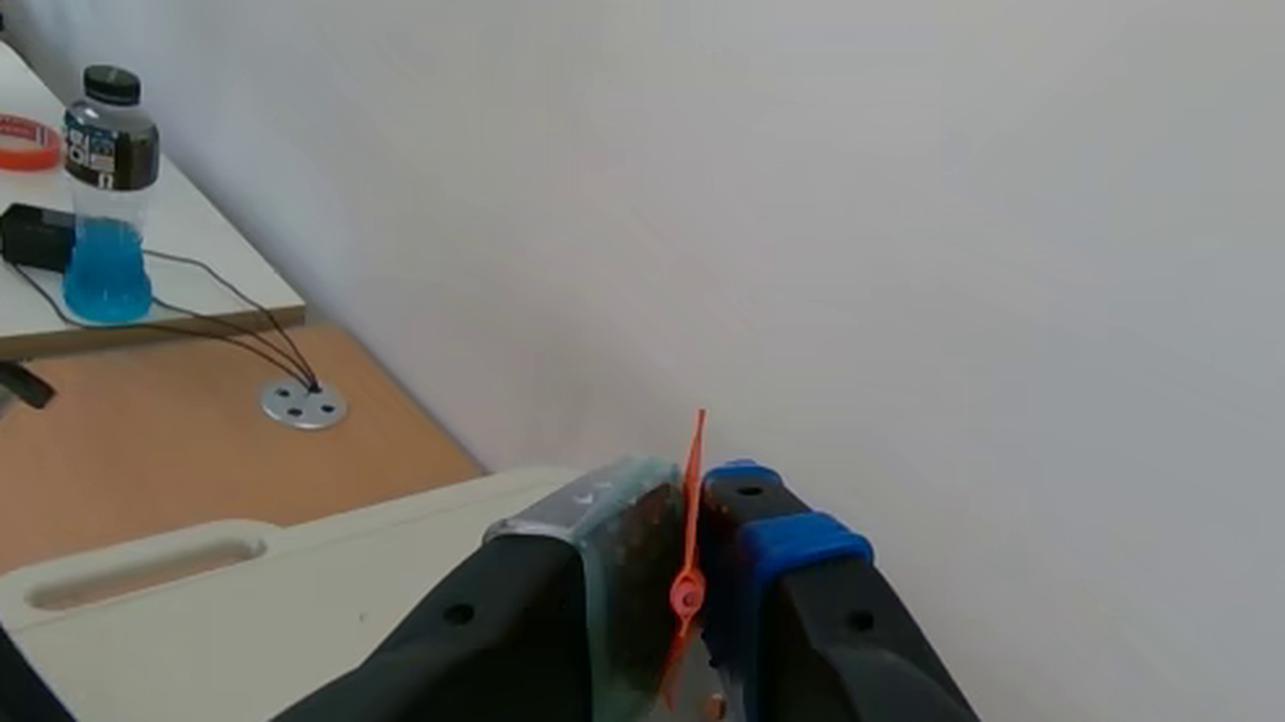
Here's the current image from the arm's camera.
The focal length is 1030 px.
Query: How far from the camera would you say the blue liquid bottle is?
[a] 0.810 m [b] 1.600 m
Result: a
